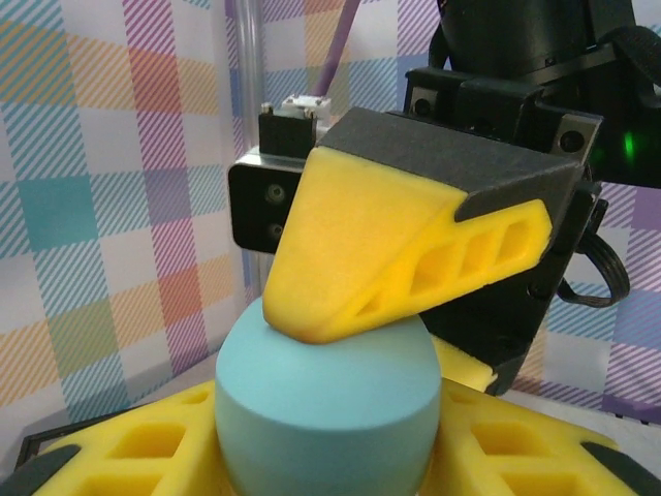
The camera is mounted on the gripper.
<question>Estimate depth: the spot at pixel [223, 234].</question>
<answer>about 79.9 cm</answer>
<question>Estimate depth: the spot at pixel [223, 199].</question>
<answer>about 79.0 cm</answer>
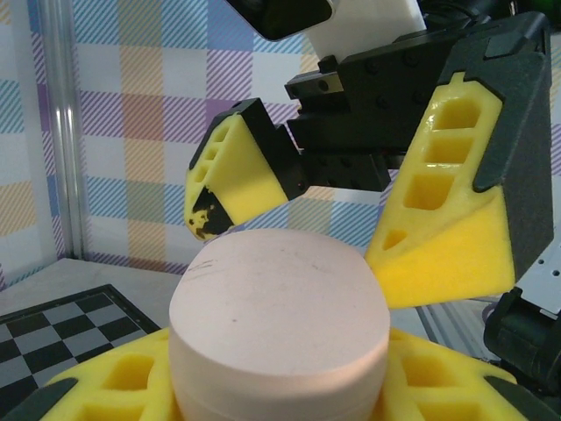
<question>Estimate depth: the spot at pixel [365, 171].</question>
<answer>about 17.3 cm</answer>
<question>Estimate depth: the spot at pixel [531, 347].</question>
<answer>about 33.3 cm</answer>
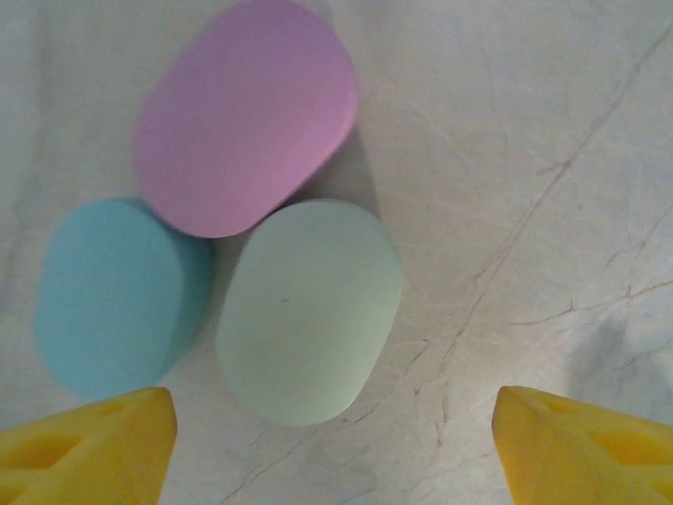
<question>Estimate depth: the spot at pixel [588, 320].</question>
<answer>about 11.3 cm</answer>
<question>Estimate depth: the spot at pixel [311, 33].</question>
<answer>about 8.7 cm</answer>
